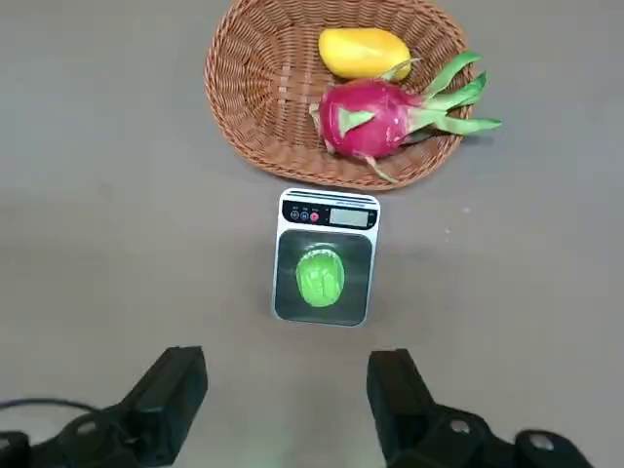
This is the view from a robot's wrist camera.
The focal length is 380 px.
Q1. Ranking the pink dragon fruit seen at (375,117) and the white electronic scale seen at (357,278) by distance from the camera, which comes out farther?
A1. white electronic scale

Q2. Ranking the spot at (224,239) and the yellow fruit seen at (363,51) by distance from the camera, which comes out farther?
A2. spot at (224,239)

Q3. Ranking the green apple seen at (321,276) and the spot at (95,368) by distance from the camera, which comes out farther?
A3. spot at (95,368)

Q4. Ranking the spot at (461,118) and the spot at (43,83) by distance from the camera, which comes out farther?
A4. spot at (43,83)

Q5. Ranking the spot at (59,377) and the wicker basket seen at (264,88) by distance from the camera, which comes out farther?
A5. spot at (59,377)

